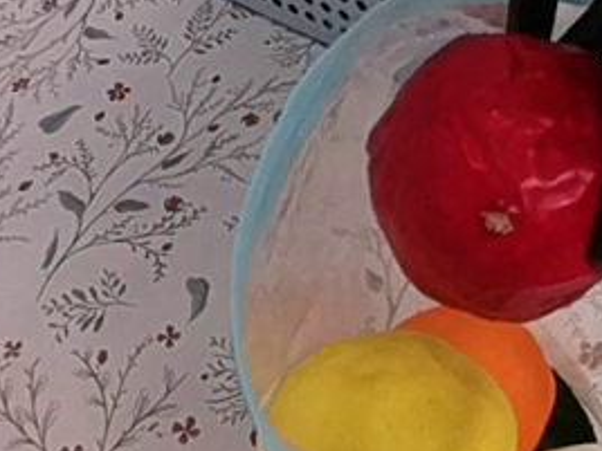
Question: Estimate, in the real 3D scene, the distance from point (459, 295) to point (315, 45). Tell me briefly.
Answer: As the crow flies, point (459, 295) to point (315, 45) is 37.8 centimeters.

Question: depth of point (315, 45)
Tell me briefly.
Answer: Measured from the camera, point (315, 45) is 52.7 centimeters away.

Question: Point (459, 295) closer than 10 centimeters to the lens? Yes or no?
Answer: no

